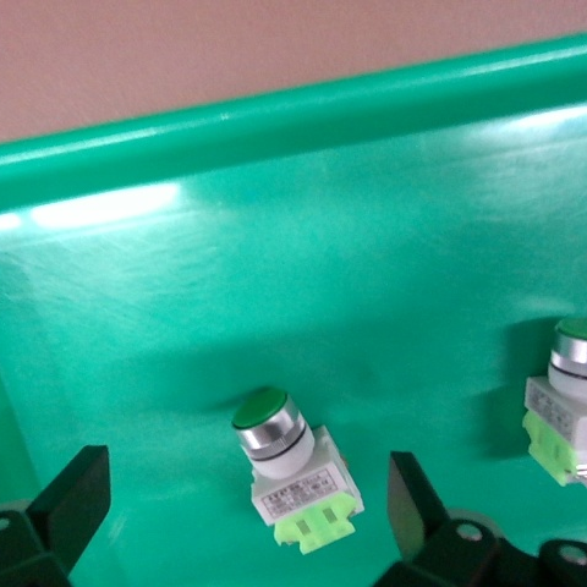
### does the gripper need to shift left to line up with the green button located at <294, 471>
No.

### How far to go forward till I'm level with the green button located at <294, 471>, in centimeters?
Approx. 2.4 cm.

